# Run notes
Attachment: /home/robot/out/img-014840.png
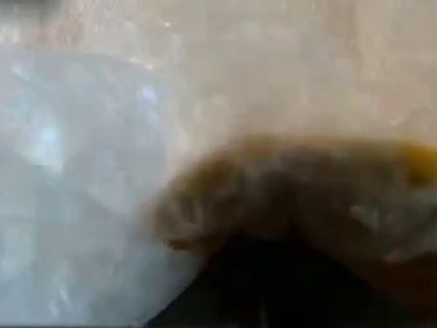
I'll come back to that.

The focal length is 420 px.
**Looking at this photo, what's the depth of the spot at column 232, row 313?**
2.4 inches.

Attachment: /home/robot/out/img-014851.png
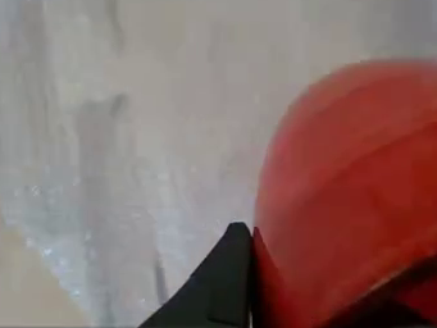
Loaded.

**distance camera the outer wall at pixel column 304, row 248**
3.0 inches.

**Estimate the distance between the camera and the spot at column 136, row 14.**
9.3 inches.

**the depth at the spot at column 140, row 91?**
9.3 inches.

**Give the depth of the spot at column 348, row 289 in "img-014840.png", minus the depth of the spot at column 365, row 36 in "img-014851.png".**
-6.2 inches.

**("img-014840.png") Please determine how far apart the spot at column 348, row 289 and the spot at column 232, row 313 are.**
0.8 inches.

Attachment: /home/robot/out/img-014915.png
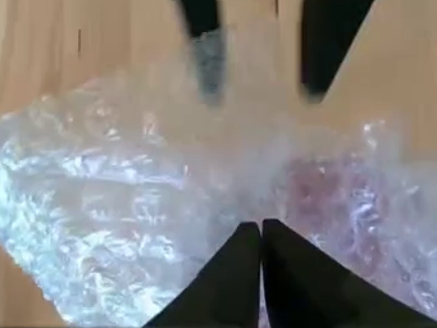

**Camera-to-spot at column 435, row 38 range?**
8.9 inches.

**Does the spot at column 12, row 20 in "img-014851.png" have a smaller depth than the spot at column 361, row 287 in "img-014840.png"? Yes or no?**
No.

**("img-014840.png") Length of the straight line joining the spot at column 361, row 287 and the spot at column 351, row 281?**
0.1 inches.

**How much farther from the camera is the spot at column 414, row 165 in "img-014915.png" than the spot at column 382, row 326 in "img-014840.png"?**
6.5 inches.

